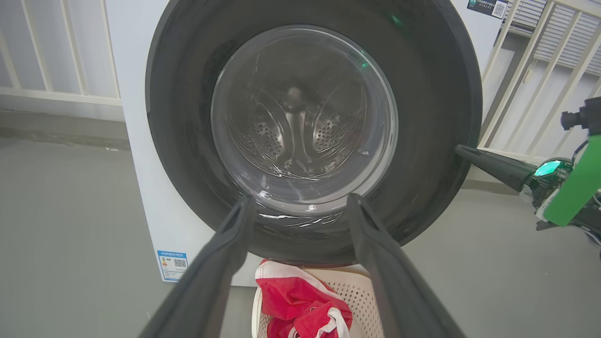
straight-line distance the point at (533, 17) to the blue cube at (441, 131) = Blue cube not found
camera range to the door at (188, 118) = 38.6 centimetres
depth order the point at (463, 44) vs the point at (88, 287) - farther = The point at (88, 287)
